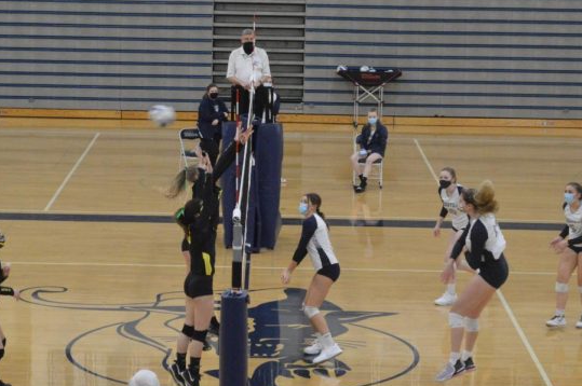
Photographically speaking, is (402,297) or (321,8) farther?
(321,8)

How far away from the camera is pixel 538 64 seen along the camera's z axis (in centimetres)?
2894

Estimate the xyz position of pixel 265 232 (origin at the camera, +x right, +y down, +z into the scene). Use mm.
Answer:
(-359, 547, 16550)

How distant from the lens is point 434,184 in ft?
70.7

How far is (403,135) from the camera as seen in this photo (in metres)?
27.5

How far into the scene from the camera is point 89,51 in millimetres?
28668

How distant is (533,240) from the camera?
17.4m

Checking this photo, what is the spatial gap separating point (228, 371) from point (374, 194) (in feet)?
47.8

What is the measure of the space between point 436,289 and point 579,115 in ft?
51.1

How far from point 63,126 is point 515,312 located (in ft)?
52.4

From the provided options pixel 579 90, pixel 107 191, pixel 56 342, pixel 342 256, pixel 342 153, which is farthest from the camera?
pixel 579 90

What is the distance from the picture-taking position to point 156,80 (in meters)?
28.8

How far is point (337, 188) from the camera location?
20972 mm

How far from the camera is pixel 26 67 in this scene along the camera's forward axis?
2859cm

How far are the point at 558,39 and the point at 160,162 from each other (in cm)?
1112

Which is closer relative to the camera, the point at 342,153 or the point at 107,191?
the point at 107,191

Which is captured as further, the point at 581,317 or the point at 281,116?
the point at 281,116

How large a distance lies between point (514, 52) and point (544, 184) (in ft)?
26.2

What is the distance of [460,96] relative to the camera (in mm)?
29064

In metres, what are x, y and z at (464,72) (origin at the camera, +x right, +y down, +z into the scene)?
(4.17, -2.89, 28.95)

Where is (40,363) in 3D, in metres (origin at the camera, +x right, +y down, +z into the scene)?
(-2.48, 1.69, 11.71)

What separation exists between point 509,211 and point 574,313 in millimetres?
5440

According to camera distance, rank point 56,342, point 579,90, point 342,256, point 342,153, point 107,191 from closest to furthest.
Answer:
point 56,342
point 342,256
point 107,191
point 342,153
point 579,90
